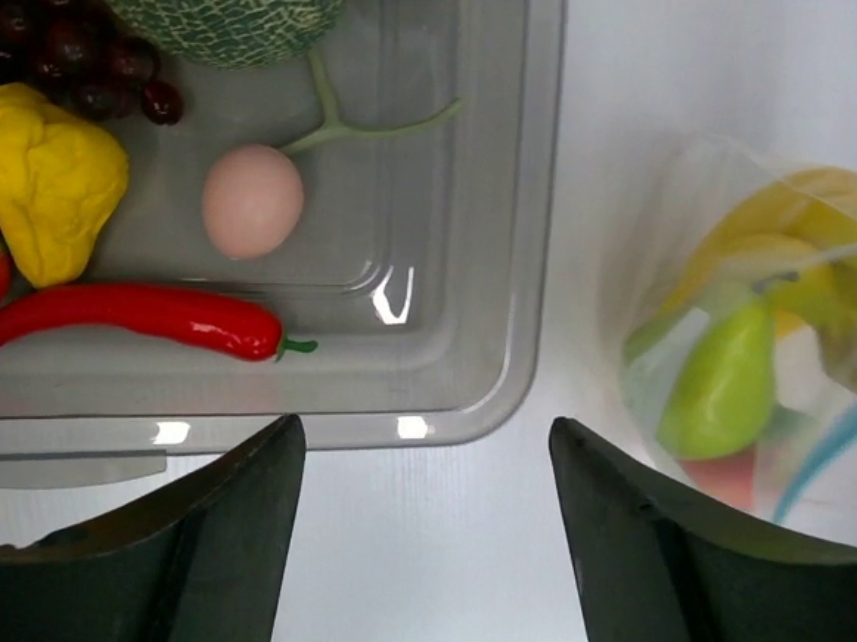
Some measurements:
> left or right to line up w/ the light green fruit at (720, 406)?
right
> how far till the fingertips are even with the green netted melon at (216, 33)
15.6 centimetres
> 20 centimetres forward along the gripper axis — would that still leave it short of the light green fruit at (720, 406)?
no
> What left-right shift would put the TCP in line with the red pepper at (195, 318)?
12.2 centimetres left
> can u tell if the green netted melon at (216, 33) is left or right of gripper
left
> Approach-axis distance from fingertips to the red pepper at (195, 318), please.
12.1 centimetres
